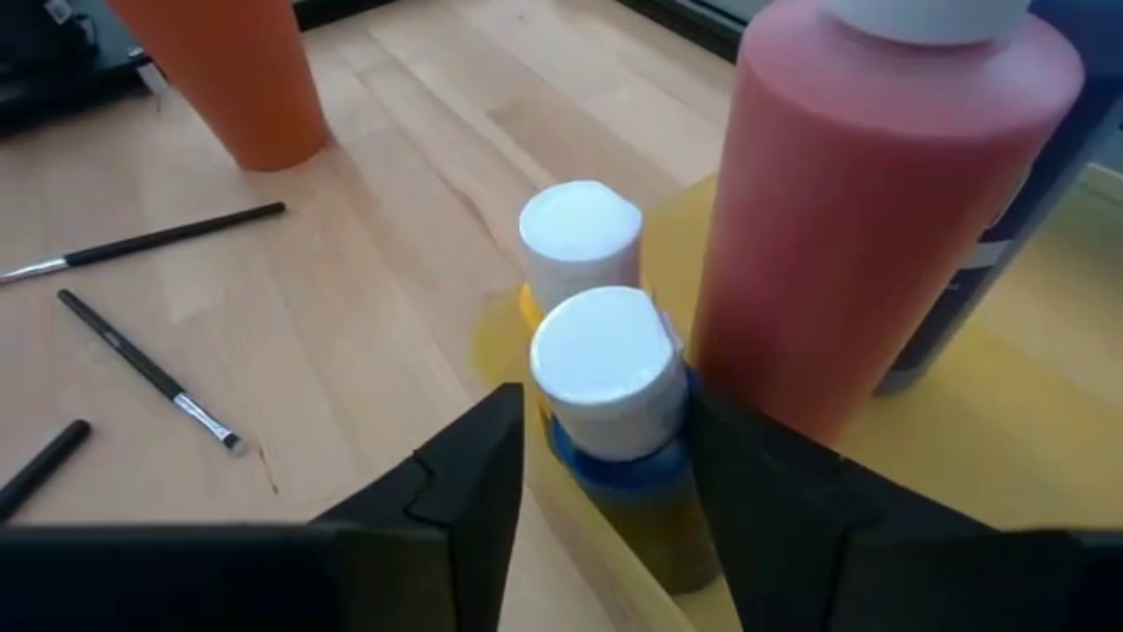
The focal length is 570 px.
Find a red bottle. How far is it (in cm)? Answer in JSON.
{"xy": [902, 97], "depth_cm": 7.9}
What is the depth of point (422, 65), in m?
0.377
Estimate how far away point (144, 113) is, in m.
0.369
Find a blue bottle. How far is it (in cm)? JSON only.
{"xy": [969, 288], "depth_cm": 15.4}
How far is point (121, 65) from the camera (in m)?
0.366
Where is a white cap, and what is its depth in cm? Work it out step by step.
Position in the image: (606, 359)
Opposite edges: (571, 299), (654, 450)
Apparent size = sqrt((654 - 571)^2 + (450 - 299)^2) = 172 px
Real size ≈ 3.1 cm
Depth = focal length * real size / apparent size = 570 * 3.1 / 172 = 10.3 cm
